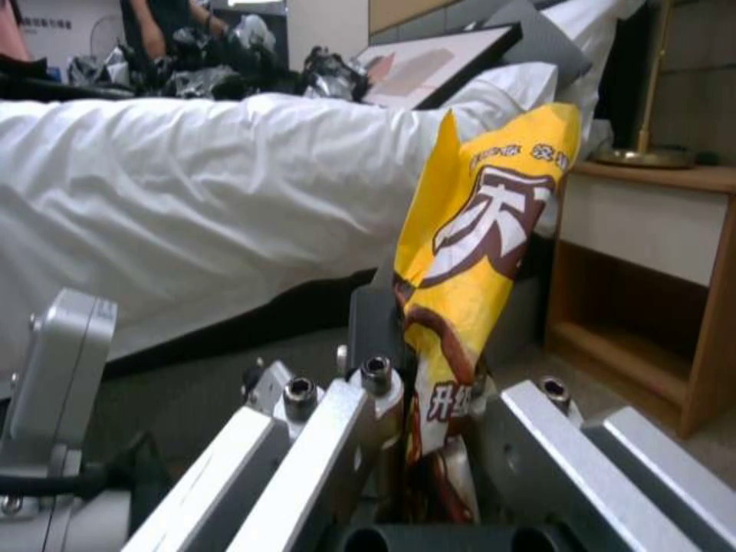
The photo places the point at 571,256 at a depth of 107.4 cm.
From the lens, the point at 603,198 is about 92.8 cm away.
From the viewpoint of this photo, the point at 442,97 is 88.2 cm away.
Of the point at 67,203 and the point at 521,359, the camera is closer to the point at 67,203.
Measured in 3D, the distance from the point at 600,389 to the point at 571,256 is 28.6 cm.
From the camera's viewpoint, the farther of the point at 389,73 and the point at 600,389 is the point at 389,73.
